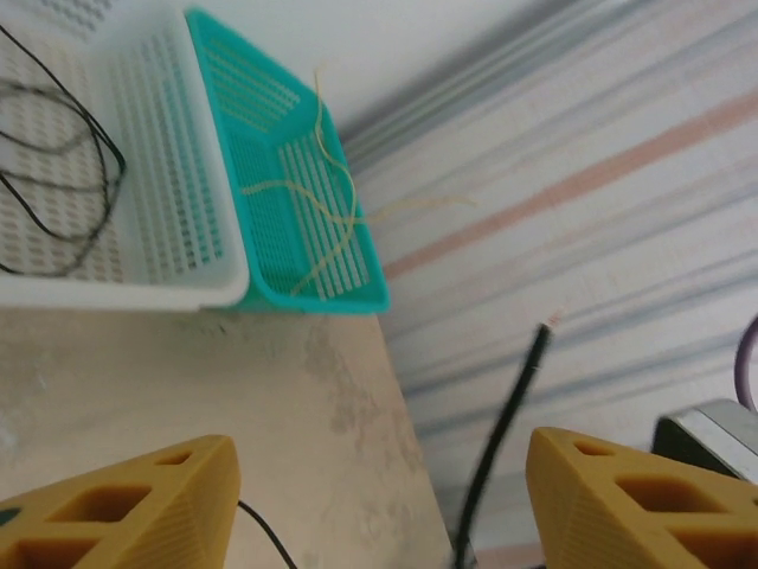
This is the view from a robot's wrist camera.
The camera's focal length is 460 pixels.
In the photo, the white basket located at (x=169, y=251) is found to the left of the gripper.
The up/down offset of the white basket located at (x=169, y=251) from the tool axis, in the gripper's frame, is 86 mm down.
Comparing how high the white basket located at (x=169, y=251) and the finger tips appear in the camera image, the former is higher.
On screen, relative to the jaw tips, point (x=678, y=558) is lower.
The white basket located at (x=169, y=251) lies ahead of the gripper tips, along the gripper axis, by 314 mm.
